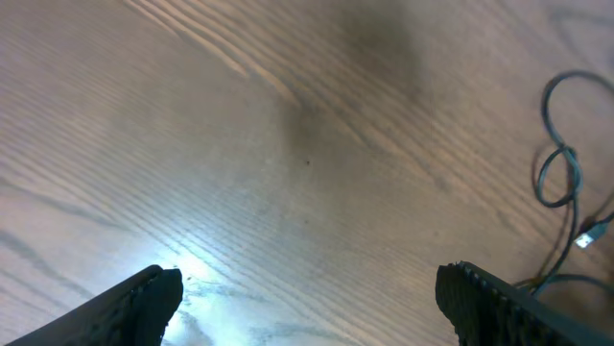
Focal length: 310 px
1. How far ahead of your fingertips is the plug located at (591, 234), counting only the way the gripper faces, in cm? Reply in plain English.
Only counting the approach direction, the plug located at (591, 234) is forward of the fingertip plane by 21.3 centimeters.
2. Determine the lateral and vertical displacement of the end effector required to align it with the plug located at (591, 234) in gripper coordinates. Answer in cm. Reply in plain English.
The in-plane displacement from the gripper axis to the plug located at (591, 234) amounts to 32.0 centimeters right and 14.4 centimeters down.
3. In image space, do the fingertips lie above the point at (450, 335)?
Yes.
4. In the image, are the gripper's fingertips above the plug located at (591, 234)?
No.
